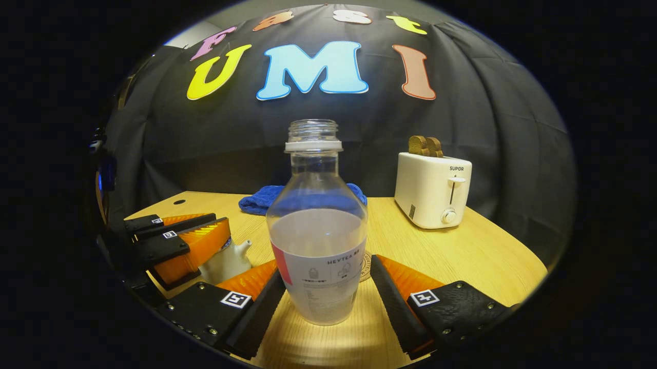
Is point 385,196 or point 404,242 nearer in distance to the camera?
point 404,242

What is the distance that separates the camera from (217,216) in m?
0.327

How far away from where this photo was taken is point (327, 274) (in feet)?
0.258

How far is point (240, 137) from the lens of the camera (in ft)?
1.435

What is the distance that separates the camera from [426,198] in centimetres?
25.3

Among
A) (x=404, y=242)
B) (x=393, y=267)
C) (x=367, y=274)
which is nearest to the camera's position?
(x=393, y=267)

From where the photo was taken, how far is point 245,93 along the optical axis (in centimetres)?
38.8

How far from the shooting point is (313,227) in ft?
0.245

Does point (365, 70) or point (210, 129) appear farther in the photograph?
point (210, 129)

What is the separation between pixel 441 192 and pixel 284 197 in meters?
0.266

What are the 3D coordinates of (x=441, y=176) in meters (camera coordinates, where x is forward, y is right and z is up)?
(0.229, 0.190, 0.024)

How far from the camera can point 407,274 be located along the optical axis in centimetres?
9.5

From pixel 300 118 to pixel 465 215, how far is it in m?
0.532

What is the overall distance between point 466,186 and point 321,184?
292 mm

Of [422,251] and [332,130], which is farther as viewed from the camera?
[422,251]

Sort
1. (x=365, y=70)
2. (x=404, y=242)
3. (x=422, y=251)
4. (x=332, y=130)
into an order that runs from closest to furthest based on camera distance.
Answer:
(x=332, y=130) → (x=422, y=251) → (x=404, y=242) → (x=365, y=70)

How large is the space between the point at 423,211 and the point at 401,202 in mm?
111

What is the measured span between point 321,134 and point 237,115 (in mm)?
507

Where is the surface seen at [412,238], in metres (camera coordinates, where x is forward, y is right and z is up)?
(0.246, 0.146, -0.098)

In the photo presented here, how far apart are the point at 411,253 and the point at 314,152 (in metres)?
0.226

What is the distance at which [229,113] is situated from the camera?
1.345ft

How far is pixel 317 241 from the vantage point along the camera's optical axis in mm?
74

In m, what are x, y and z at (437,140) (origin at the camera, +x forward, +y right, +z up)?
(0.285, 0.235, 0.120)
